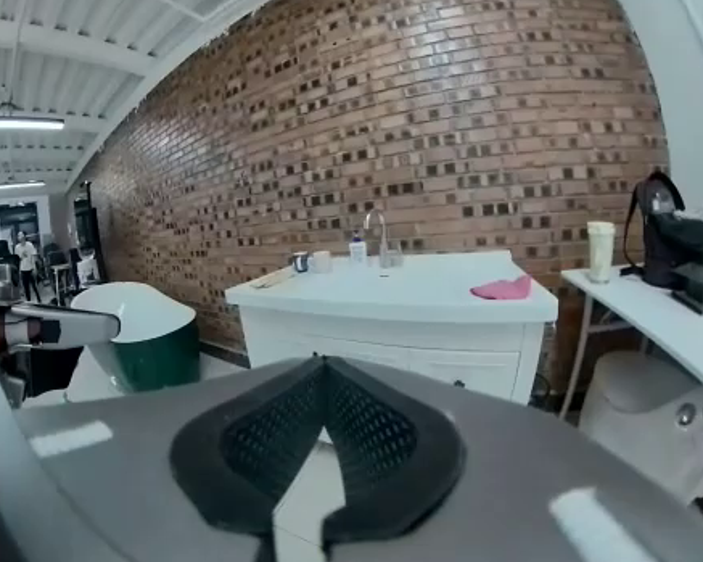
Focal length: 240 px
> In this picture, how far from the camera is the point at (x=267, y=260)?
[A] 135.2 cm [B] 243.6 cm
[A]
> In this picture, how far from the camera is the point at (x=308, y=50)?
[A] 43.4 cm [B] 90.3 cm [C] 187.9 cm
[B]
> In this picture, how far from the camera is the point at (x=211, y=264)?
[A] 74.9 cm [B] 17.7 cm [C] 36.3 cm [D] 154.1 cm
[D]
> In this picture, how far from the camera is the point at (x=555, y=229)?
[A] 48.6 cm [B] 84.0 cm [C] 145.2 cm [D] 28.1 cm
[B]
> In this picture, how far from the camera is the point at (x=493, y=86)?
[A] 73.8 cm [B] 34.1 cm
[A]
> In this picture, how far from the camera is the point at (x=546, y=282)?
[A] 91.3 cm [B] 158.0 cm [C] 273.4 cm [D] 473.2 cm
[A]
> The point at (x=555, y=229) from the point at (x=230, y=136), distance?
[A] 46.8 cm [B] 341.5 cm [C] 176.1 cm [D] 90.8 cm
[C]
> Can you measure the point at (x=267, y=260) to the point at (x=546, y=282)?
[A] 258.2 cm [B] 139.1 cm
[B]
